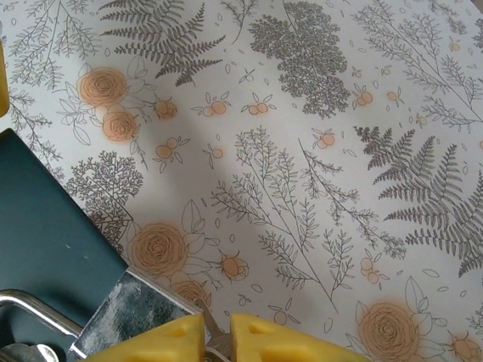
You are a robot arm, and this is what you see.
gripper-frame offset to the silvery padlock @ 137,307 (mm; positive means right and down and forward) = (-23, -3, 5)
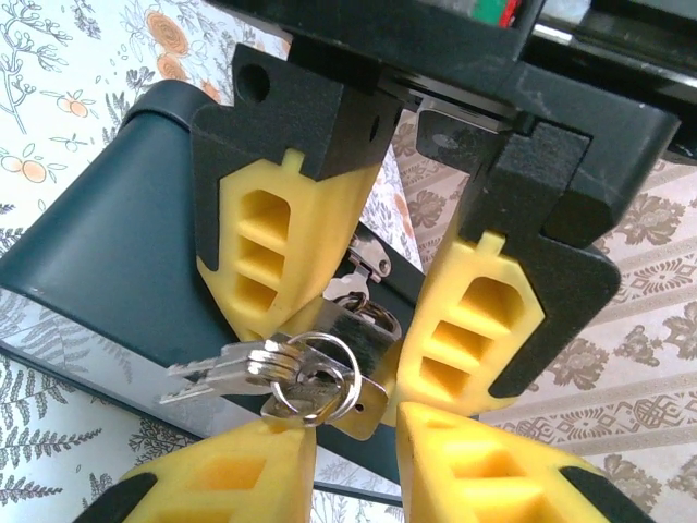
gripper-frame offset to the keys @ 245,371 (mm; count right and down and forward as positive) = (-22, -17, -3)
